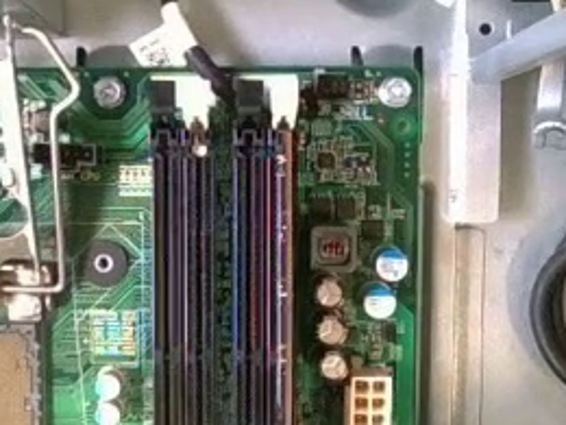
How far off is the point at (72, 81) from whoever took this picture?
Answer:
It's about 19.6 cm away.
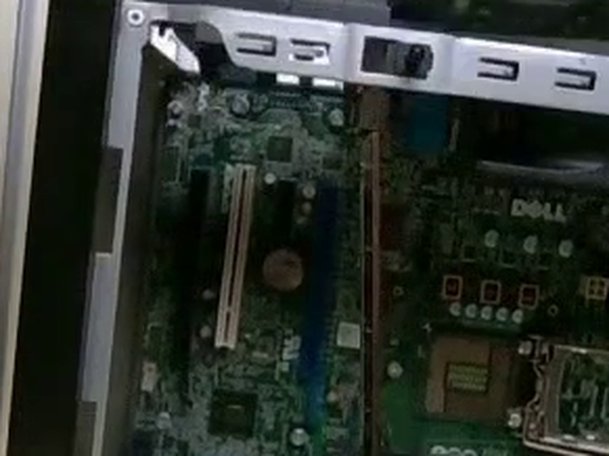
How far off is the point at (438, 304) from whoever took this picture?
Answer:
It's about 39.6 cm away.
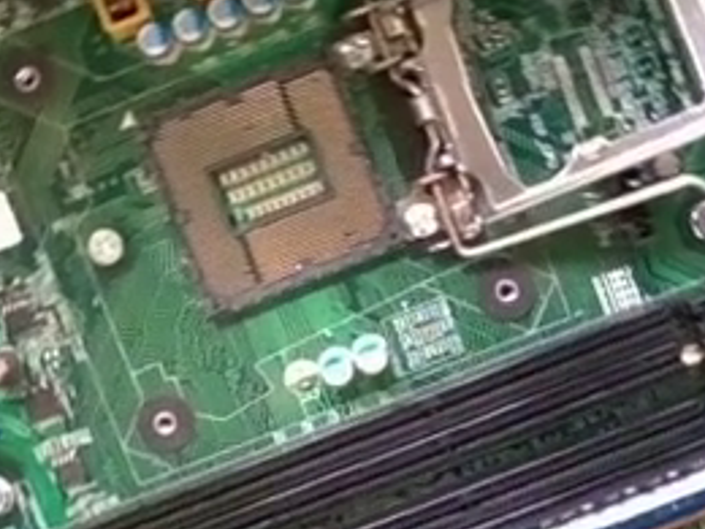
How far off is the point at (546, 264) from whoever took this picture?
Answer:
It's about 22.0 cm away.
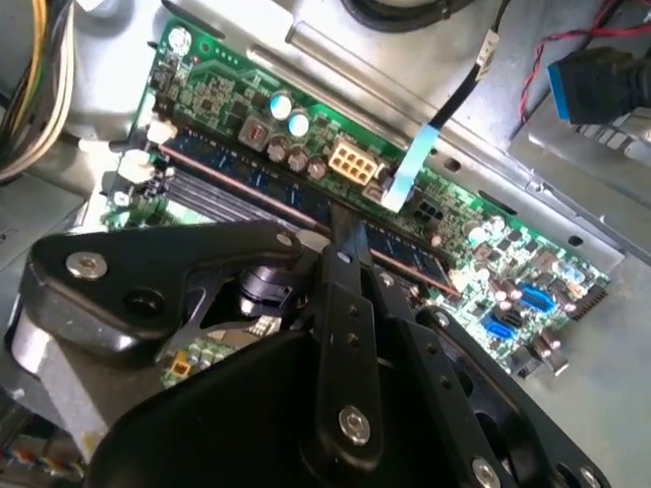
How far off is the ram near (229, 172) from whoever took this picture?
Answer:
It's about 14.8 cm away.
